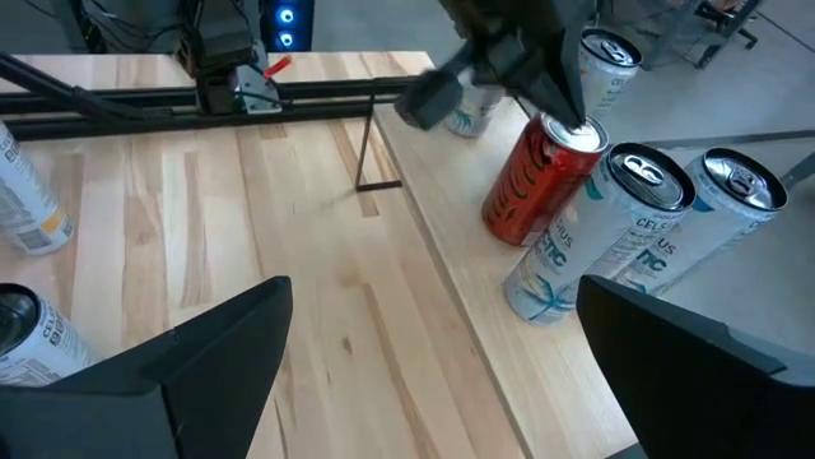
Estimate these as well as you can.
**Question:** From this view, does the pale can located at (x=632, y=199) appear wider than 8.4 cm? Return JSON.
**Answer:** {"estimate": false}

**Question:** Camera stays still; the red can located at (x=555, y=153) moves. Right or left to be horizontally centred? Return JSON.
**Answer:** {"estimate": "left"}

